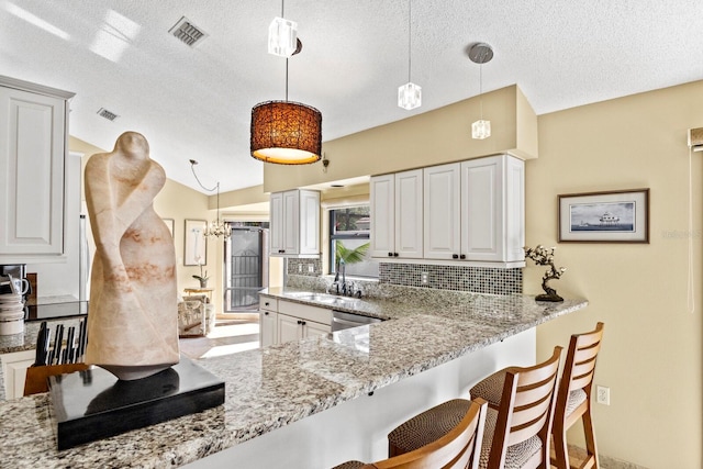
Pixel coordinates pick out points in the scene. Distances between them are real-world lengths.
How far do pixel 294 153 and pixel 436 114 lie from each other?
1.55m

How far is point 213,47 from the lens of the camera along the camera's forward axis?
3123 millimetres

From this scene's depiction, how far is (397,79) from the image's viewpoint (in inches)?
120

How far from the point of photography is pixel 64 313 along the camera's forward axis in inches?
118

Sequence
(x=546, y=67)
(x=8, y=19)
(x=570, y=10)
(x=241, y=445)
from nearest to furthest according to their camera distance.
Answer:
(x=241, y=445), (x=570, y=10), (x=546, y=67), (x=8, y=19)

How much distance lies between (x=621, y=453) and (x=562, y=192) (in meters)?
1.85

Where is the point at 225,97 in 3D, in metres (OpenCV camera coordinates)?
(-1.23, -1.34, 3.89)

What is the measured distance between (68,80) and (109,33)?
138 centimetres

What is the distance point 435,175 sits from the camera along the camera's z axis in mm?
3373

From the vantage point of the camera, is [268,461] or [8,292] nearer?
[268,461]

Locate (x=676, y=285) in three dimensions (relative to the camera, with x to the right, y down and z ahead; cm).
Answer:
(207, 32, 254)

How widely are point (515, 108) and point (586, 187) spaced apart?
0.78m

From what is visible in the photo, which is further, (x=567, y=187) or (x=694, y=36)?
(x=567, y=187)

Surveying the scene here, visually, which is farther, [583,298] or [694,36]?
[583,298]

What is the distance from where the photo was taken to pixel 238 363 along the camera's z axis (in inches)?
48.8

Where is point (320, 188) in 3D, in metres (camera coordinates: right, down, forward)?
(-0.38, -0.56, 4.85)

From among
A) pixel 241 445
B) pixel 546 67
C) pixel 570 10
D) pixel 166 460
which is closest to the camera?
pixel 166 460

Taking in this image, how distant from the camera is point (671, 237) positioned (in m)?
2.56

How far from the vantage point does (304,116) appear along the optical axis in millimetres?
1992

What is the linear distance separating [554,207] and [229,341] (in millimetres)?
4946

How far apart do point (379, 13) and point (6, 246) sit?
2550 millimetres

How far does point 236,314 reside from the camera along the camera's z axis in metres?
7.93

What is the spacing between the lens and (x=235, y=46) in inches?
120
